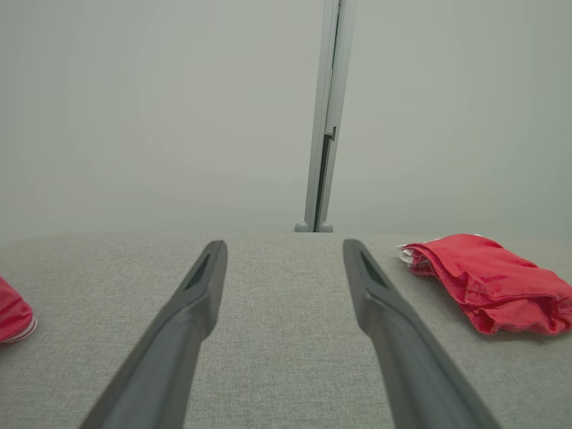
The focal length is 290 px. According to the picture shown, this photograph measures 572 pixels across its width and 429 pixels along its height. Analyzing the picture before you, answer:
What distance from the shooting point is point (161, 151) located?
71.8 centimetres

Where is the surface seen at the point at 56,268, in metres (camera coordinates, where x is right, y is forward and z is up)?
(-0.281, 0.351, -0.066)

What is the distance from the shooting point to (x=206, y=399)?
205 mm

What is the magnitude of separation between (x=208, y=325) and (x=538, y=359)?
1.053 ft

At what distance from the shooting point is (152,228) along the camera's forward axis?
31.14 inches

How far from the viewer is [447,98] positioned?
0.73 m

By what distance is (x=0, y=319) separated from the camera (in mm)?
218

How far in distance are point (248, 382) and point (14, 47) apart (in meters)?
0.82

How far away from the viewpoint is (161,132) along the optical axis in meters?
0.70

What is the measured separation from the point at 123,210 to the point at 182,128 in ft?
0.88

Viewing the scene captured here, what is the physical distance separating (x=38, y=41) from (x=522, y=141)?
1.19 metres

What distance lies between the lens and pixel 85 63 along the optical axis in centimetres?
63.0

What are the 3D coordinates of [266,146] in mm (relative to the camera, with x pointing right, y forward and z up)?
(-49, 739, 170)

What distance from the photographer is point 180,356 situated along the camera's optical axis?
6.4 cm

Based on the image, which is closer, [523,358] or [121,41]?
[523,358]

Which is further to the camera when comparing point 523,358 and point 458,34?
point 458,34

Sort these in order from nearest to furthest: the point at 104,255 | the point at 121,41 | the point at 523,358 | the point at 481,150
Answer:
the point at 523,358 → the point at 104,255 → the point at 121,41 → the point at 481,150

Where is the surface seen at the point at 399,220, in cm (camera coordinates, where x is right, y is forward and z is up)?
(33.3, 85.1, -1.6)

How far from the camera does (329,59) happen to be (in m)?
0.68

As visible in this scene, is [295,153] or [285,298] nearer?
[285,298]

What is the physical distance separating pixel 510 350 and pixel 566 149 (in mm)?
863

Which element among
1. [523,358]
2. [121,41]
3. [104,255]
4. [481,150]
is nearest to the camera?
[523,358]

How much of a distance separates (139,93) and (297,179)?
1.374 ft
